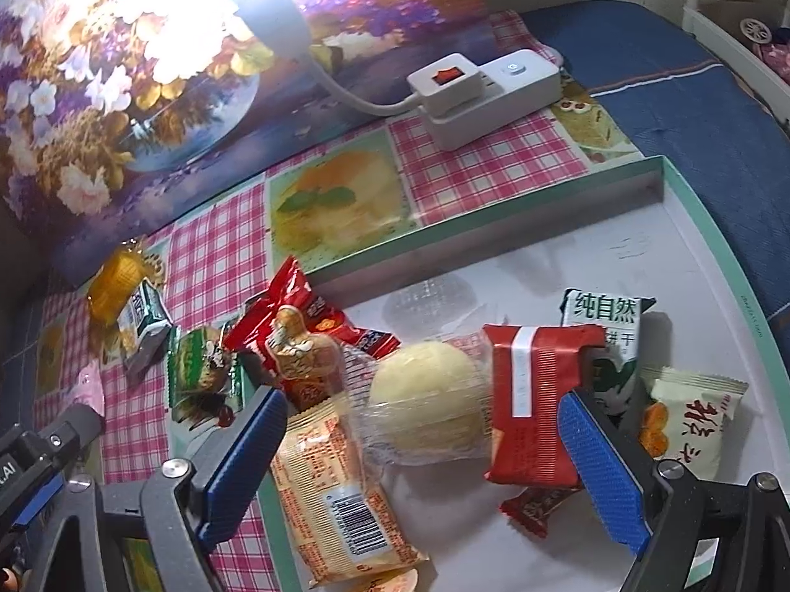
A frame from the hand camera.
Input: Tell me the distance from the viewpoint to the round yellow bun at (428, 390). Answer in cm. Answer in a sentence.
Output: Measured from the camera, the round yellow bun at (428, 390) is 16.5 centimeters away.
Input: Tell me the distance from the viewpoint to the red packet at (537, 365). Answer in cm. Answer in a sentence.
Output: Measured from the camera, the red packet at (537, 365) is 14.9 centimeters away.
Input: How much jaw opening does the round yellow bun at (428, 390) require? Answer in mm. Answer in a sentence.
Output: The width across the round yellow bun at (428, 390) works out to 51 millimeters.
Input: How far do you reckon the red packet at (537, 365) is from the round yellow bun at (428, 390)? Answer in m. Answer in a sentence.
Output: Going straight from the red packet at (537, 365) to the round yellow bun at (428, 390) covers 0.049 meters.
